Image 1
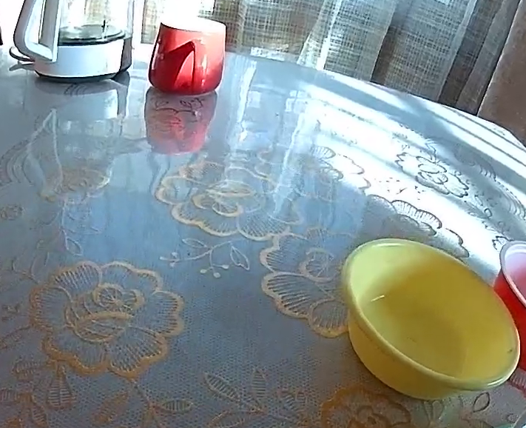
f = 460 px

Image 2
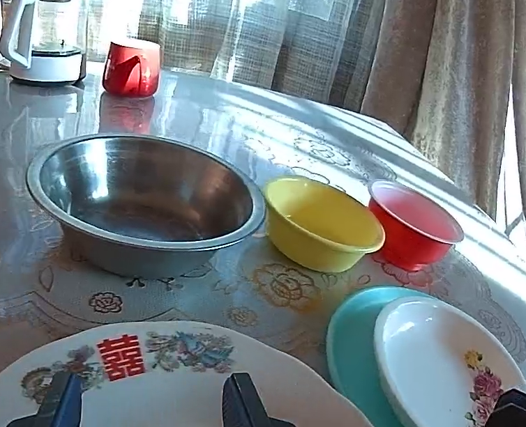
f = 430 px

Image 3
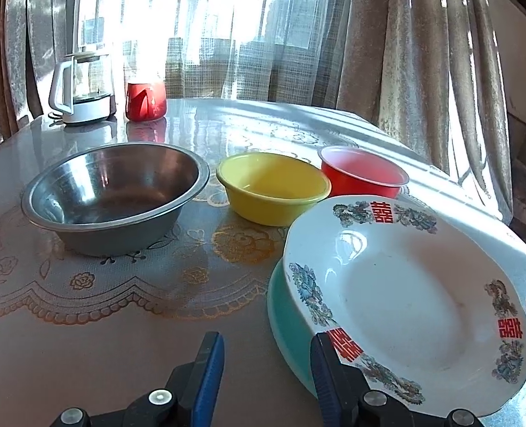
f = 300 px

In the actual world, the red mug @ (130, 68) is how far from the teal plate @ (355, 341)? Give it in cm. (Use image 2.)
Approximately 51.6 cm.
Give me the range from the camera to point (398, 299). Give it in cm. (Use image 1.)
Approximately 28.9 cm.
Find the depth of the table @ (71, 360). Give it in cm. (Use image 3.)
Approximately 14.6 cm.
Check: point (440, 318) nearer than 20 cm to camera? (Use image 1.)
No.
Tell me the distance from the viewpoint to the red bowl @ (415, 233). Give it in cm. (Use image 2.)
Approximately 38.8 cm.
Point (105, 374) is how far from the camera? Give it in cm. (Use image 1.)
Approximately 21.1 cm.
